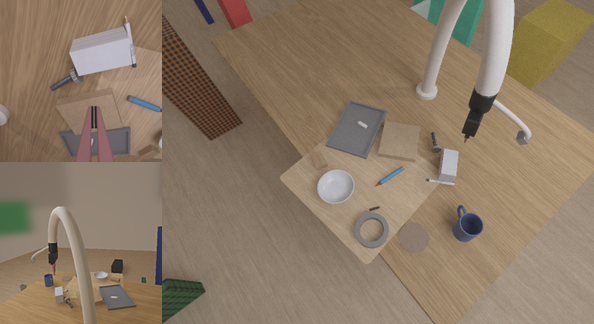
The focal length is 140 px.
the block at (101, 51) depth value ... 240 mm.
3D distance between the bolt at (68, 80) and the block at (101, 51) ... 114 mm.
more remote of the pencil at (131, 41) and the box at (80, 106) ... The box.
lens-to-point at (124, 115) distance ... 420 mm.
